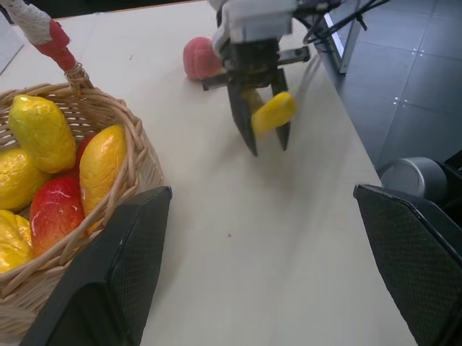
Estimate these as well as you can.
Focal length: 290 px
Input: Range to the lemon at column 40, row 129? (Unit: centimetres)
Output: 25.6 cm
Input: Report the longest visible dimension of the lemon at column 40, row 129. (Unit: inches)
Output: 3.0 in
